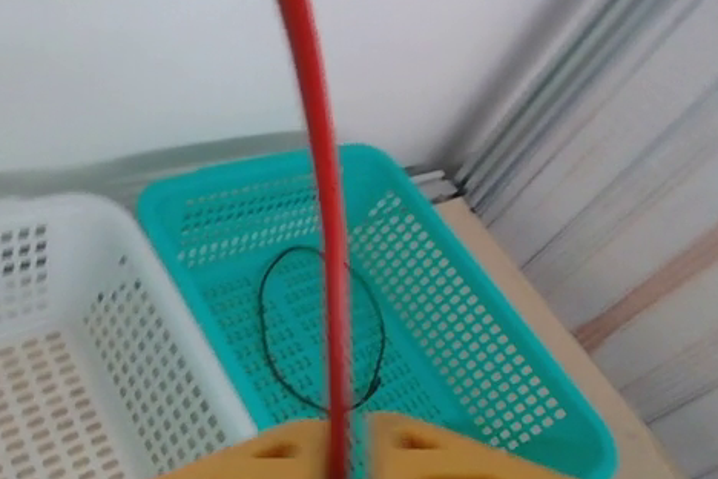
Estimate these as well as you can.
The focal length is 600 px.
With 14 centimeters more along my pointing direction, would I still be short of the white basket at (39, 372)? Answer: Yes.
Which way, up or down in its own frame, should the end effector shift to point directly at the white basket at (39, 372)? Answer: Down.
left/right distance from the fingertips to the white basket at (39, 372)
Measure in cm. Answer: 21.2 centimeters left.
